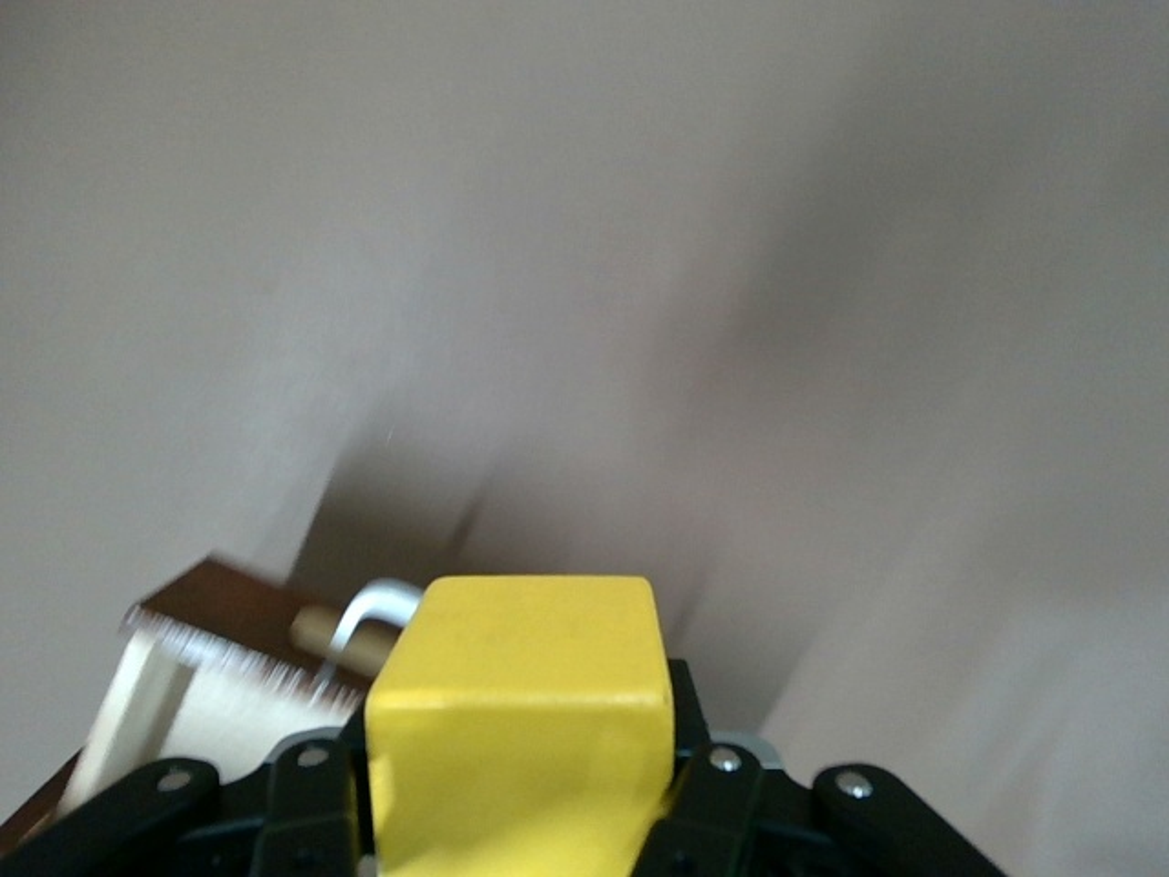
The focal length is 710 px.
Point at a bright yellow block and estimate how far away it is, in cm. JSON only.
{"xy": [521, 702], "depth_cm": 11.4}
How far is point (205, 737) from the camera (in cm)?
38.5
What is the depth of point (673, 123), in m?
0.438
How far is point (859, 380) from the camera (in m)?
0.476
